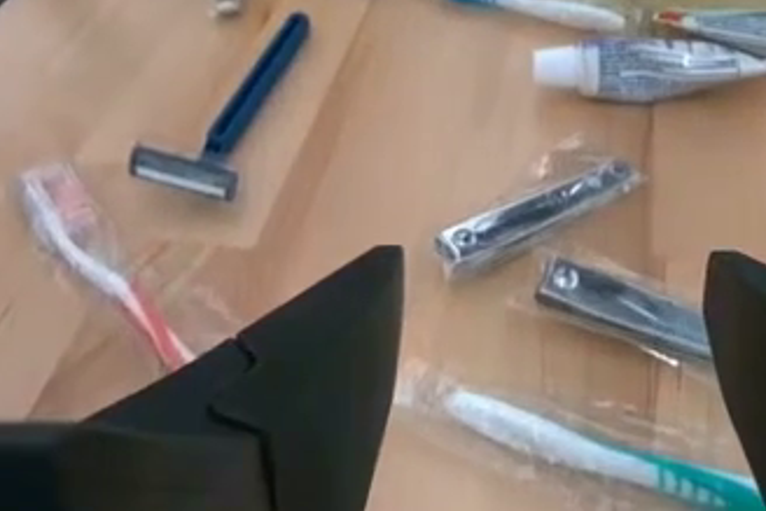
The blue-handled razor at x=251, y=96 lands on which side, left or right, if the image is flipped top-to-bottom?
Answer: Left
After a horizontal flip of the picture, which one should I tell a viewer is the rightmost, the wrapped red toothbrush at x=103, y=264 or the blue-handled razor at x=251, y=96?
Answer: The wrapped red toothbrush
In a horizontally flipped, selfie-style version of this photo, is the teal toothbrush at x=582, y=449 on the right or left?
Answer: Left
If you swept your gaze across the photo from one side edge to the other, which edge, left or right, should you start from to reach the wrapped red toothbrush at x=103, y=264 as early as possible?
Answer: Left
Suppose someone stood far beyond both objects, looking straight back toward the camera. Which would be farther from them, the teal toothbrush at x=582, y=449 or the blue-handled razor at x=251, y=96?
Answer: The teal toothbrush
